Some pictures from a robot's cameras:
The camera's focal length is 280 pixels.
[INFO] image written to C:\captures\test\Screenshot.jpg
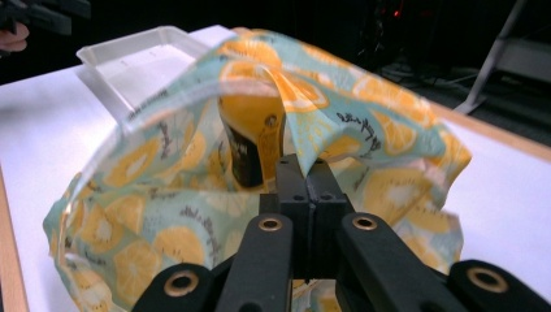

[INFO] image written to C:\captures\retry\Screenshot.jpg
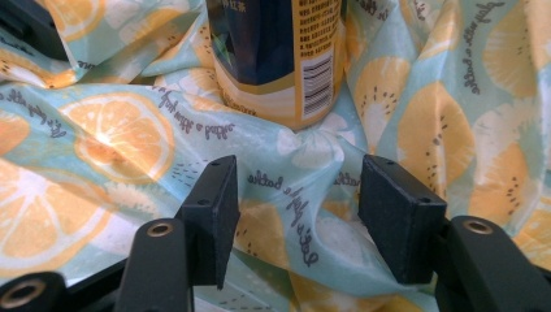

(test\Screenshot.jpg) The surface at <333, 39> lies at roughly 5.7 feet from the camera.
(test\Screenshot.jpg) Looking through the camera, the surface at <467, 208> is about 1.0 feet away.
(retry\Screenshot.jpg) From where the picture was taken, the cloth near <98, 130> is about 0.4 feet away.
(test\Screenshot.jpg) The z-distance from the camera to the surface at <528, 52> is 4.2 feet.
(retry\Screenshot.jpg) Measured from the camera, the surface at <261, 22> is 0.3 feet away.
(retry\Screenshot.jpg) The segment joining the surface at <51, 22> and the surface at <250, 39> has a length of 0.4 feet.
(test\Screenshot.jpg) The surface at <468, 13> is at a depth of 5.4 feet.
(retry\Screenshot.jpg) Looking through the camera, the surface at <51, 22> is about 0.4 feet away.
